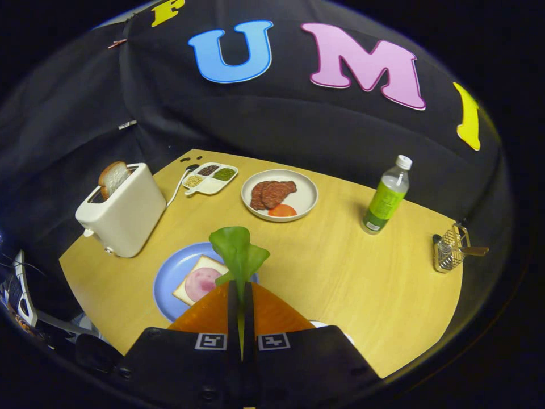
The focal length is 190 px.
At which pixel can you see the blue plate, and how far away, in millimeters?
[170, 272], 298 millimeters

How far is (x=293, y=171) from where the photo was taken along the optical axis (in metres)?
0.550

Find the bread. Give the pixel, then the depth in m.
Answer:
[180, 294], 0.260 m

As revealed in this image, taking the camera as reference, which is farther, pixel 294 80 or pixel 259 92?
pixel 259 92

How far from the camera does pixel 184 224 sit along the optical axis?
427 mm

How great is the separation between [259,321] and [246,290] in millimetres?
43

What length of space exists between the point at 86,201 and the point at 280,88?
64.0cm

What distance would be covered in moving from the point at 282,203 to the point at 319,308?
304 mm

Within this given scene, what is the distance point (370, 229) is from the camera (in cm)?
39.4

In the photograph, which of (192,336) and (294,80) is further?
(294,80)

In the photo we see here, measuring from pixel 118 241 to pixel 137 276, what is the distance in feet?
0.332

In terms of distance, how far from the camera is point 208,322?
76 mm

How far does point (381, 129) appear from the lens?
17.39 inches

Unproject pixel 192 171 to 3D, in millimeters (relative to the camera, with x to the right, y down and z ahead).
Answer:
(-283, -141, 617)

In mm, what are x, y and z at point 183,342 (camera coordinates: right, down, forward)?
(-35, 68, 51)

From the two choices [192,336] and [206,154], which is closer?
[192,336]

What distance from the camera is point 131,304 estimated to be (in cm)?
24.8

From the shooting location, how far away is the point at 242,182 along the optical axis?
0.564 metres

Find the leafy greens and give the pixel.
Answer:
(238, 253)

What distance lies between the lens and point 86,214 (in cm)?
23.5
